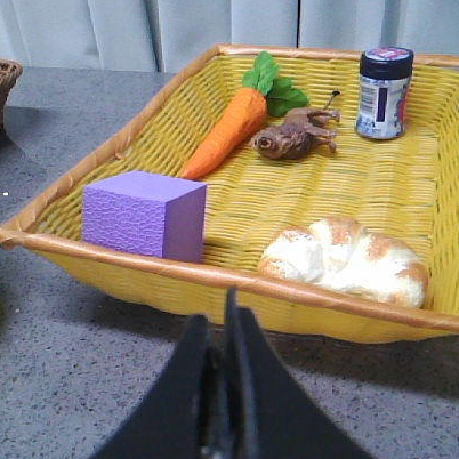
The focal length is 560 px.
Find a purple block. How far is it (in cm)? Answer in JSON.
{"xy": [137, 211], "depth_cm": 33.7}
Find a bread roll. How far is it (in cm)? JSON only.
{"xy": [335, 255], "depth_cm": 33.1}
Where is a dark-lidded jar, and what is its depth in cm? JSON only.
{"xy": [386, 66], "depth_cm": 51.0}
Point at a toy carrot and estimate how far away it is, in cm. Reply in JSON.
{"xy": [266, 94], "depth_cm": 57.6}
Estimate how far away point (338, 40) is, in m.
0.699
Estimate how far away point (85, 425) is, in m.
0.309
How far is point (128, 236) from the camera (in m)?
0.343
